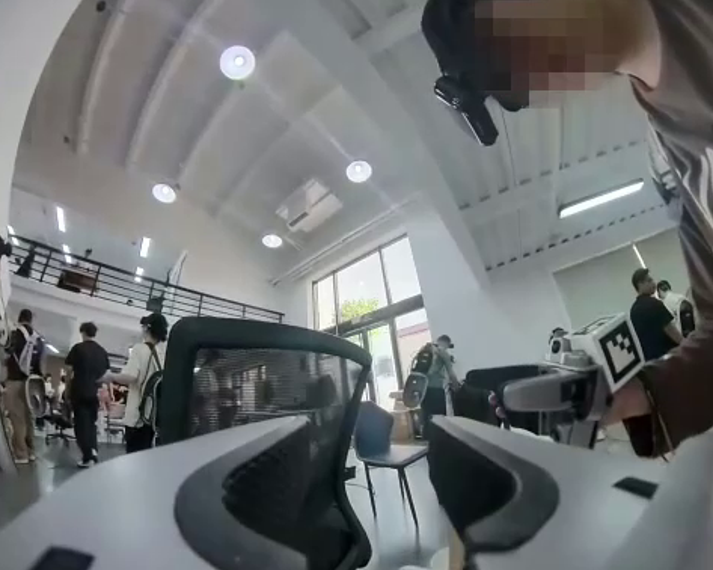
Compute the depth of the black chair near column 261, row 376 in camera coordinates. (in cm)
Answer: Approx. 32 centimetres.
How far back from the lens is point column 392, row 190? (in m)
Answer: Approx. 5.17 metres.
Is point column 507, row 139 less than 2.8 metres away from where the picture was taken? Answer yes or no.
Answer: Yes.
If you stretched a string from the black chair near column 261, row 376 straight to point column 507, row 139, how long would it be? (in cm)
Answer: Approx. 239 centimetres.
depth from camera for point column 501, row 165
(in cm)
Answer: Approx. 184 centimetres.
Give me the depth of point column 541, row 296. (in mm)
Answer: Approx. 3212 millimetres.
